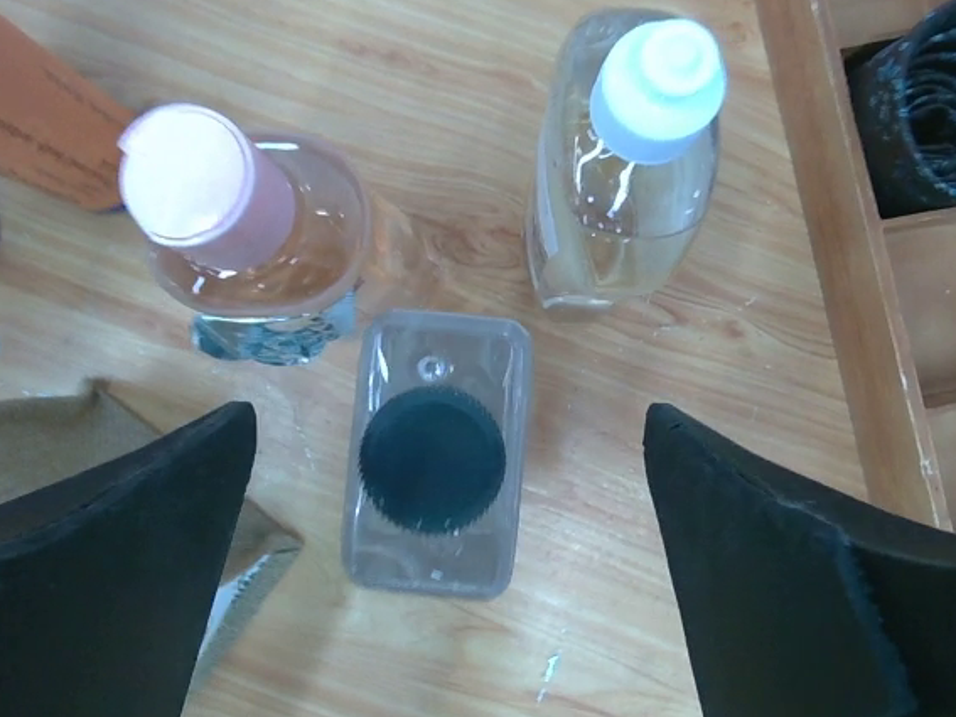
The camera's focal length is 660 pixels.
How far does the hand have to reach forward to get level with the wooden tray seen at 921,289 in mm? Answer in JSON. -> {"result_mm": 150}
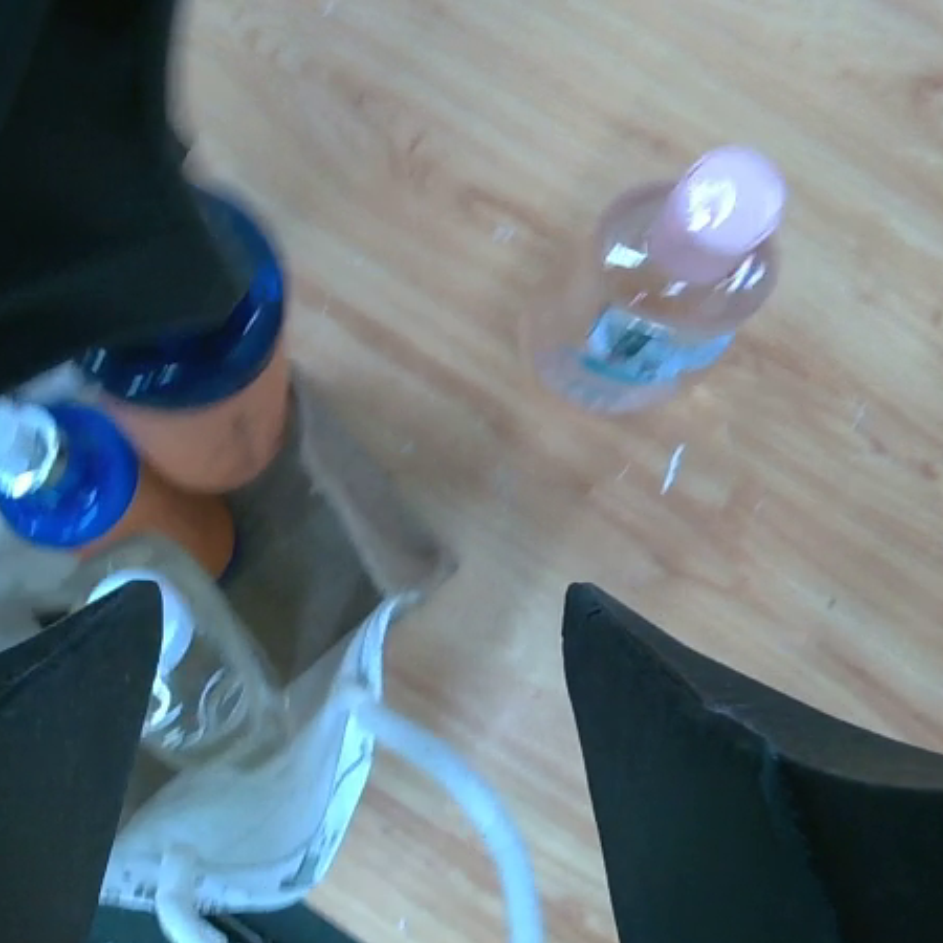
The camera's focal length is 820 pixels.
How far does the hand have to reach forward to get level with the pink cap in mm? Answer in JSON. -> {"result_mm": 135}
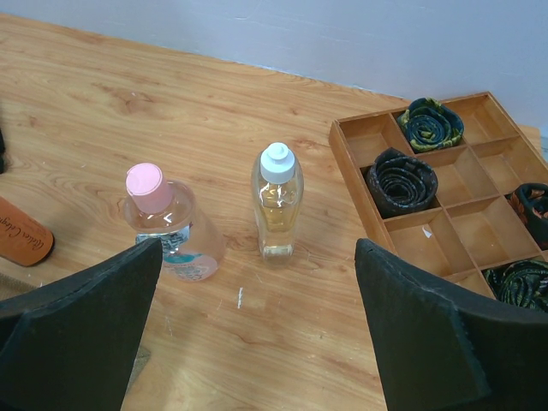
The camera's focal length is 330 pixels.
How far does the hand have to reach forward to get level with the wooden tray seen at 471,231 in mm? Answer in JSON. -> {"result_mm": 182}
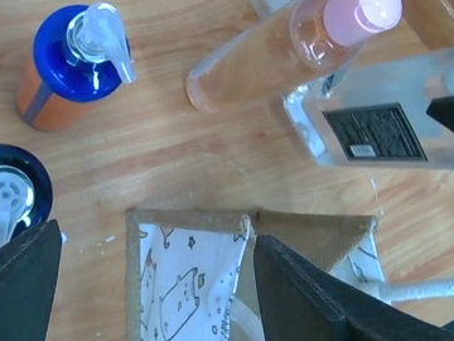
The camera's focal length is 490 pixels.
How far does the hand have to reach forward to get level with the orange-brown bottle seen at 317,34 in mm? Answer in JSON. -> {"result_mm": 174}
